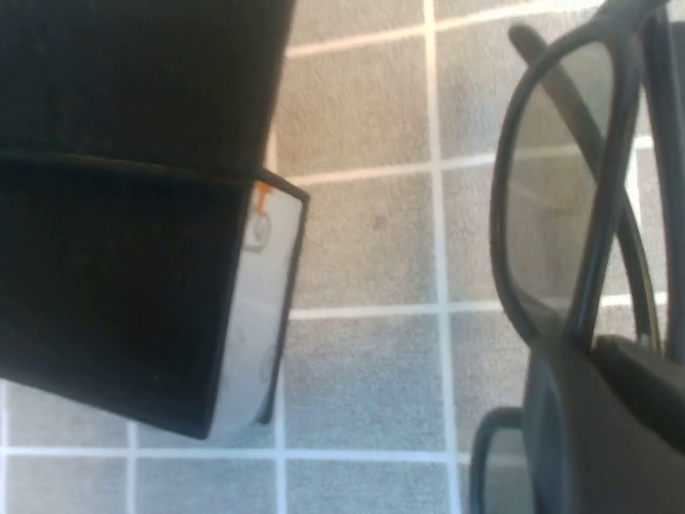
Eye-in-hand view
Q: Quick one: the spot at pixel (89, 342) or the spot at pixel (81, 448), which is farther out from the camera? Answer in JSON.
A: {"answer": "spot at pixel (81, 448)"}
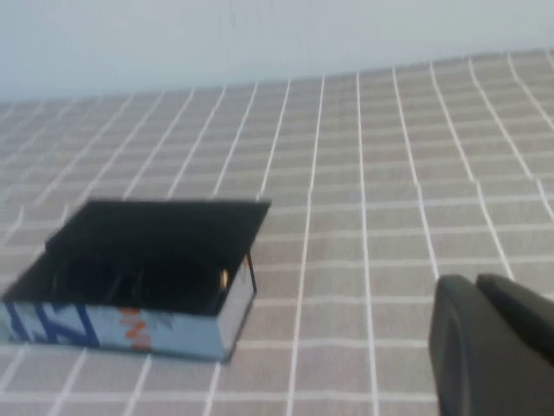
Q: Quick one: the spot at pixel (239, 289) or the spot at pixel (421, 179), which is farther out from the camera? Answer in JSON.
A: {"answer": "spot at pixel (421, 179)"}
